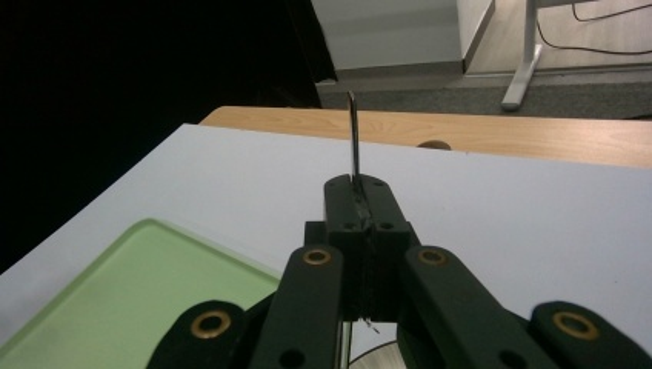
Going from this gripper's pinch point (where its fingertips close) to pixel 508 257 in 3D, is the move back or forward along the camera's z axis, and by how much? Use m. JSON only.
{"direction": "forward", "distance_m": 0.171}

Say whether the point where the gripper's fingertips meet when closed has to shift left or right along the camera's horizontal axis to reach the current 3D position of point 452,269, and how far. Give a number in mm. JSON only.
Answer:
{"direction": "right", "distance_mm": 17}

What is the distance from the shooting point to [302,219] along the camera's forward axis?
40.0cm

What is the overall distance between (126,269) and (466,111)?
1.432 meters

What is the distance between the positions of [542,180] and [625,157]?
9.5 centimetres

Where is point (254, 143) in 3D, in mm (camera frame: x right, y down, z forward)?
(-119, -68, 564)

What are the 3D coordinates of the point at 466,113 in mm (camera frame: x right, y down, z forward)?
(619, -312, 1461)

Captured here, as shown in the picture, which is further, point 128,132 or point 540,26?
point 540,26

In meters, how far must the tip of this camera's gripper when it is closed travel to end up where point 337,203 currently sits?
0.019

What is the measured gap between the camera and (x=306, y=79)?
1502mm

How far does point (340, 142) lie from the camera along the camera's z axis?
0.487m

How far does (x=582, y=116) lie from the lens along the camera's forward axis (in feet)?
4.050

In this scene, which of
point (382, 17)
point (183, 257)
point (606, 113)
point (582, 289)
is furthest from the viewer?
point (382, 17)

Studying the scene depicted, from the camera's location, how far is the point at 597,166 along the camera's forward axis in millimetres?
315

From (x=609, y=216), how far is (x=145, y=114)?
1128 millimetres

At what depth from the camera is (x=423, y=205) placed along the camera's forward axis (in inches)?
13.90

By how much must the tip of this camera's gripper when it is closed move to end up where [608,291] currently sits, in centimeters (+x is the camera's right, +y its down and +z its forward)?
(19.8, 7.2, 13.0)

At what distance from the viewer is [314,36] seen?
1905 mm

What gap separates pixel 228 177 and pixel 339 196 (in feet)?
1.455

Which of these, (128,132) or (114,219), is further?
(128,132)

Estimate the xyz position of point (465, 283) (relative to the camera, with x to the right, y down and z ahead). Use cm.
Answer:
(2.7, 1.9, 6.3)

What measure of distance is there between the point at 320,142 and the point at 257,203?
0.134 meters

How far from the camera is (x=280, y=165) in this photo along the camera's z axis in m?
0.496

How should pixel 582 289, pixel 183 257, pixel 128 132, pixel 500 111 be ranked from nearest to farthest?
pixel 582 289 → pixel 183 257 → pixel 128 132 → pixel 500 111

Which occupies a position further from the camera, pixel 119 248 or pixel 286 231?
pixel 119 248

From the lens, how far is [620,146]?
347 millimetres

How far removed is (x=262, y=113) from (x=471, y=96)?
1201mm
